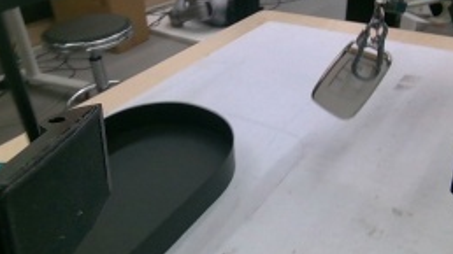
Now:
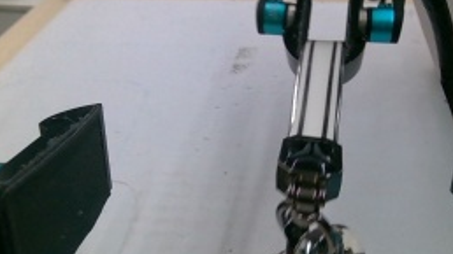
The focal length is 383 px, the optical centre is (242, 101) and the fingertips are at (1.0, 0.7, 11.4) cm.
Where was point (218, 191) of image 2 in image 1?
[371, 159]
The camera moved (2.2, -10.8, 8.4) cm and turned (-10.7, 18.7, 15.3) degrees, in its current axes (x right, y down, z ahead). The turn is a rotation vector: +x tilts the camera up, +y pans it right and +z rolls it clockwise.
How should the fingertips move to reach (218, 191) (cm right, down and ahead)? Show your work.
Match in image 1: (371, 159)
Lens distortion: small
Without the rotation = (371, 159) rotated by (10.7, -18.7, -15.3) degrees = (243, 68)
Disparity in y = 68 - 191 = -123 px
Pixels from centre = 68 - 101 = -33 px
Depth = (focal length * move down - pixels from centre * move ahead) / disparity = (383 * (-10.8) - (-33) * 8.4) / (-123) = (-4136.4 - (-277.2)) / (-123) = -3859.2 / (-123) = 31.4 cm
Right of the camera = (x - centre x) * depth / focal length = (218 - 242) * 31.4 / 383 = -2.0 cm
Down from the camera = (y - centre y) * depth / focal length = (191 - 101) * 31.4 / 383 = 7.4 cm
From the fingertips = (right, down, depth) - fingertips = (-2.0, 7.4, 31.4) - (1.0, 0.7, 11.4) = (-3.0, 6.7, 20.0) cm
Is that point where the fingertips would close? no
